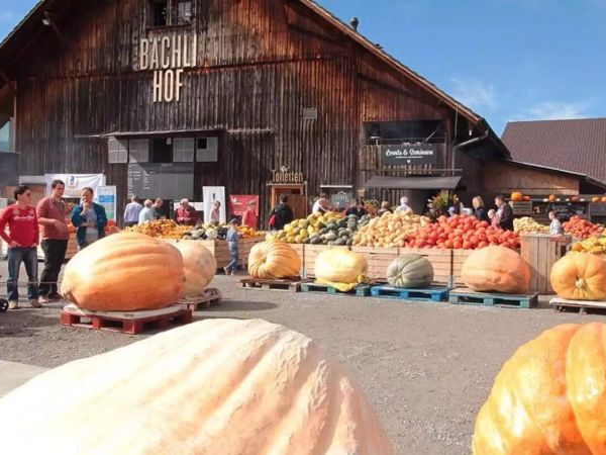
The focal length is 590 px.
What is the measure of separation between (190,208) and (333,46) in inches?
302

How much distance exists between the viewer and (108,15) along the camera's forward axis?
24.0m

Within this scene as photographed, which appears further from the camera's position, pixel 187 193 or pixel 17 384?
pixel 187 193

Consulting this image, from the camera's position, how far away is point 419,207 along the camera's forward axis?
19.6 m

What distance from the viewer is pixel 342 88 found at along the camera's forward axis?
20391 millimetres

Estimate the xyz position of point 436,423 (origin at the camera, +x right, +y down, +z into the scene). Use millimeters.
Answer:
(907, 1324, 3969)

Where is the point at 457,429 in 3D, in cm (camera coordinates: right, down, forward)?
(102, 133, 386)

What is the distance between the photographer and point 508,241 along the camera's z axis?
10.3 m

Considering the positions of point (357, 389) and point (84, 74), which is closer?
point (357, 389)

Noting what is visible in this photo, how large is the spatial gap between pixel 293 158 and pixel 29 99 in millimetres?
12196

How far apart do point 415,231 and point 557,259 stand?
2.75 metres

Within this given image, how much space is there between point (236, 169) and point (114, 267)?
15594 mm

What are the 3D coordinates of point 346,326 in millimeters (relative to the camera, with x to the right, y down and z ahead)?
(550, 1225, 7359)

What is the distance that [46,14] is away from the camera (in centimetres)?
2344

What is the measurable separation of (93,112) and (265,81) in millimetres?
7596

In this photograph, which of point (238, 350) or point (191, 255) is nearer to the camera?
point (238, 350)

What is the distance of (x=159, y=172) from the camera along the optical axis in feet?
75.7

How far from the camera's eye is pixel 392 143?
777 inches

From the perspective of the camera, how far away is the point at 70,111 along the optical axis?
24873mm

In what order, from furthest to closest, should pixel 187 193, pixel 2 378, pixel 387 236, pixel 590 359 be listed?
pixel 187 193, pixel 387 236, pixel 2 378, pixel 590 359

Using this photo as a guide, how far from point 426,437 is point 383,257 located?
743cm

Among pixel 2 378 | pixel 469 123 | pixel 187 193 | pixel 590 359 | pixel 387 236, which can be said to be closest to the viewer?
pixel 590 359

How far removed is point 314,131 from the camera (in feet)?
68.4
